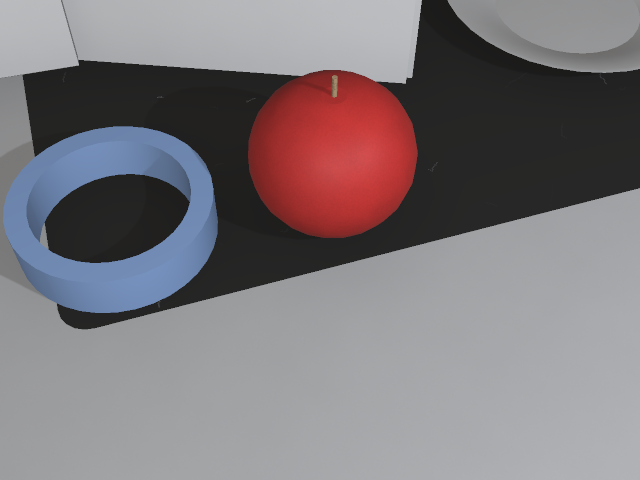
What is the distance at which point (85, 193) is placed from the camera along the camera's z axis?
41.5 centimetres

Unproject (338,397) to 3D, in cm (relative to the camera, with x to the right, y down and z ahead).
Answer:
(0.8, 6.7, 34.5)

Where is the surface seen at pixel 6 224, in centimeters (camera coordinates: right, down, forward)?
(-14.3, -0.7, 37.1)

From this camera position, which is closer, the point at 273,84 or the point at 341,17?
the point at 341,17

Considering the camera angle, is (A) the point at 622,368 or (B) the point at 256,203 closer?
(A) the point at 622,368

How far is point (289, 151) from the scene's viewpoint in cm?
34.9

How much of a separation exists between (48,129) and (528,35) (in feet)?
0.938

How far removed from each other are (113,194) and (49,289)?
2.72 inches

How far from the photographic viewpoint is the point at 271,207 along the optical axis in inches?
14.65

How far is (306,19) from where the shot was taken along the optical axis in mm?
442

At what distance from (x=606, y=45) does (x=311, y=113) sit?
9.10 inches

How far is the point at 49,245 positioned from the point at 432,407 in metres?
0.198

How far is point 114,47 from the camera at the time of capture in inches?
18.53

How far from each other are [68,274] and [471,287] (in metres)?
0.183

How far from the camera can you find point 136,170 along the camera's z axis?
1.382 ft

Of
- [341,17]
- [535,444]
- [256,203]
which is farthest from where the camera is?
[341,17]

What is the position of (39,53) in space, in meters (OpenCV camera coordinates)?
(-0.159, -0.105, 0.460)

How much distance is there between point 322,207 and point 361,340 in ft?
0.204

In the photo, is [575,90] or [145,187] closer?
[145,187]

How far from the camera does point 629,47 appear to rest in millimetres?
481

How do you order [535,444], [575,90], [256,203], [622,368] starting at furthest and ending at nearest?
[575,90]
[256,203]
[622,368]
[535,444]

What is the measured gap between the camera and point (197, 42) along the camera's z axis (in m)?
0.462

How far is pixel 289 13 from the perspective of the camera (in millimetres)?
440
